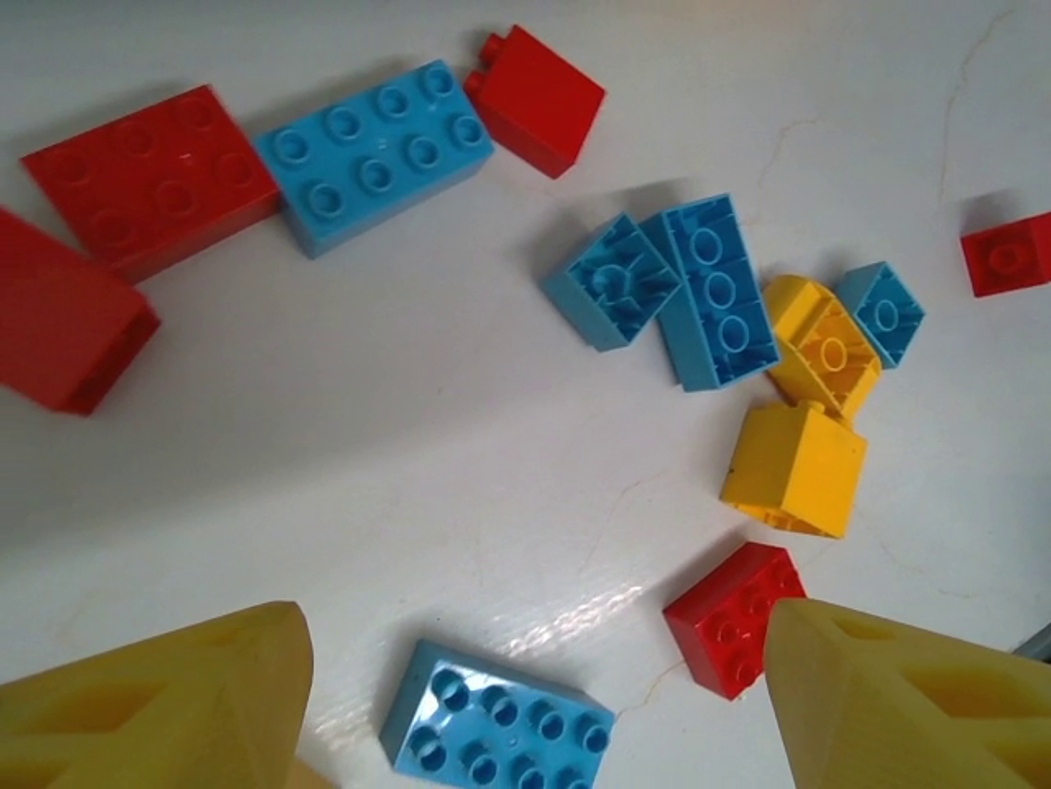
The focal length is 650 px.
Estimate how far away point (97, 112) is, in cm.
17.1
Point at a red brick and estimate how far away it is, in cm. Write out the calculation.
Position in the image: (739, 618)
Edges: (687, 663), (798, 573)
Span in pixels = sqrt((798 - 687)^2 + (663 - 573)^2) = 143 px
True span ≈ 5.2 cm
Distance from the camera = focal length * true span / span in pixels = 650 * 5.2 / 143 = 23.6 cm
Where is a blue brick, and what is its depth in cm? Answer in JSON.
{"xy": [500, 732], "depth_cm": 18.4}
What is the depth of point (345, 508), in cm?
19.0
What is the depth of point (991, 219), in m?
0.33
